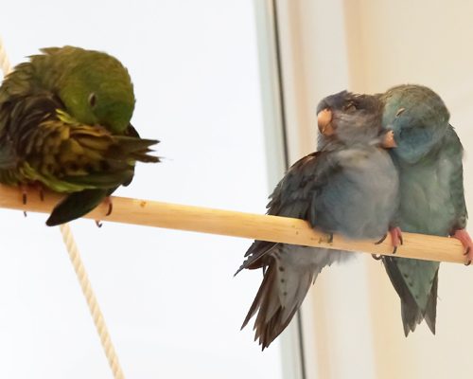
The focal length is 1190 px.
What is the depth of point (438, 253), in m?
0.57
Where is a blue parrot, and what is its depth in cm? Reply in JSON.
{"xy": [327, 205], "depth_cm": 55.9}
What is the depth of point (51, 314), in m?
0.71
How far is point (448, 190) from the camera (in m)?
0.62
